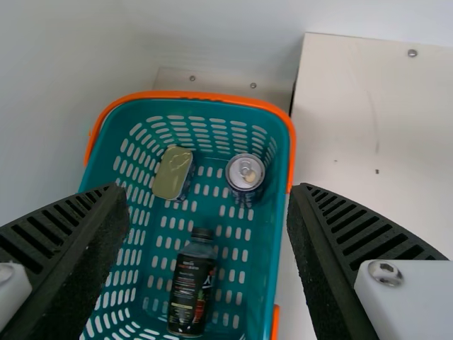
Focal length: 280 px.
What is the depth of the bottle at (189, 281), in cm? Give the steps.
Physical span: about 6.4 cm
Edge pixels: (172, 278), (212, 286)
Span in the image = sqrt((212 - 172)^2 + (286 - 278)^2) = 41 px
Distance from the camera = focal length * physical span / span in the image = 280 * 6.4 / 41 = 43.7 cm
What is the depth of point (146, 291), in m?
0.499
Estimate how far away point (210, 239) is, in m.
0.466
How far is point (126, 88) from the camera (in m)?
0.539
